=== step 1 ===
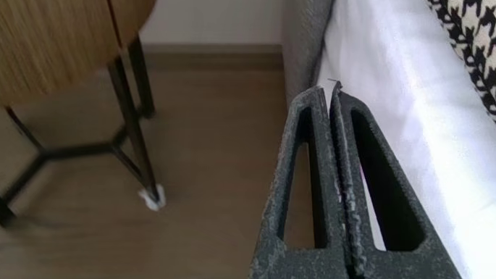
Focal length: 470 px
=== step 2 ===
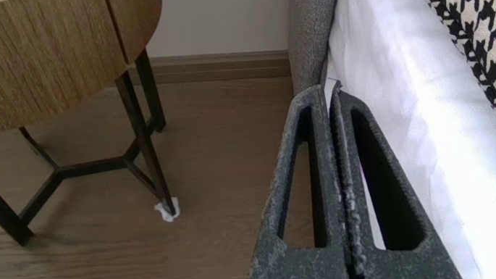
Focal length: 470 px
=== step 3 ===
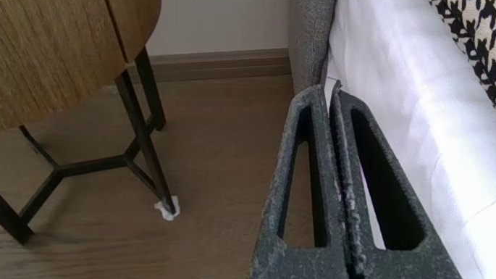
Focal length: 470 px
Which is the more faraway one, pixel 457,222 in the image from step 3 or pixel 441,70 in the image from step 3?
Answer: pixel 441,70 in the image from step 3
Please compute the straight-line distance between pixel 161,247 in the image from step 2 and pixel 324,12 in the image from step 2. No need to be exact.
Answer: 0.52 metres
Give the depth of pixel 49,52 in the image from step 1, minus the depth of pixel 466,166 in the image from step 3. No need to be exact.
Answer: 0.22 metres
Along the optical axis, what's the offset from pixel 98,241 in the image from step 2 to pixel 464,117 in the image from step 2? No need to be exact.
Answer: -0.62 metres
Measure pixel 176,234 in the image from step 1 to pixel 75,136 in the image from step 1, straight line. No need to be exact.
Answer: 0.32 metres
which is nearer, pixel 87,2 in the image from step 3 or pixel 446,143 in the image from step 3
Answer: pixel 446,143 in the image from step 3
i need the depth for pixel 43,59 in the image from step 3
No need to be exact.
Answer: 0.45 metres
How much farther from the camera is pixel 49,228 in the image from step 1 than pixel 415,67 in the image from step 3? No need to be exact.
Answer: 0.58 metres
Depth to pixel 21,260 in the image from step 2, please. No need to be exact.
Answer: 0.88 metres
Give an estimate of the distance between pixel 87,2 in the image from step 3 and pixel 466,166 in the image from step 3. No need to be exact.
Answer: 0.37 metres
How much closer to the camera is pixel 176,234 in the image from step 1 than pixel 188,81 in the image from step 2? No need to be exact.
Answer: 0.27 metres
